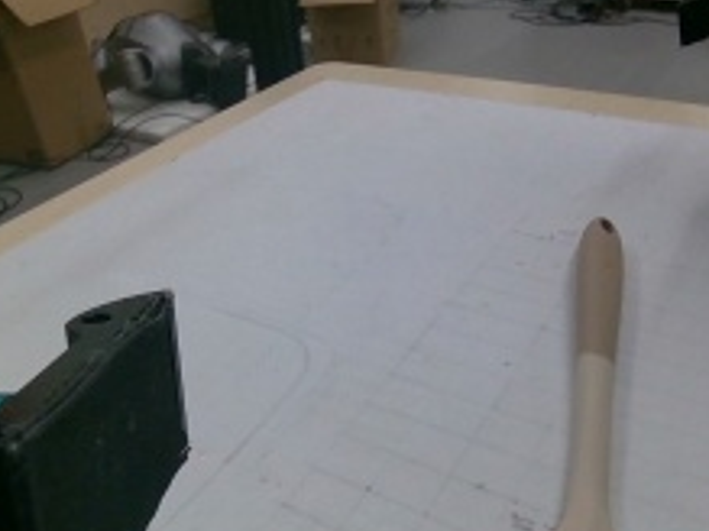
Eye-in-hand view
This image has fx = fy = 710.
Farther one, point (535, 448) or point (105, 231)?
Point (105, 231).
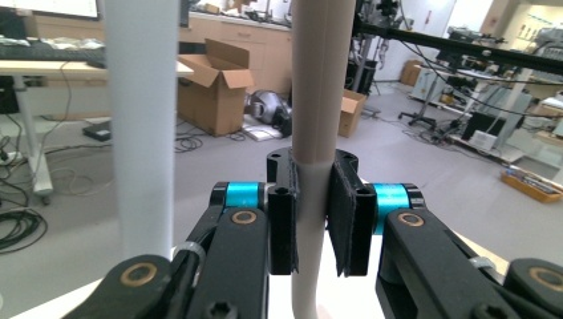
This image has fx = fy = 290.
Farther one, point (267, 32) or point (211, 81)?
Point (267, 32).
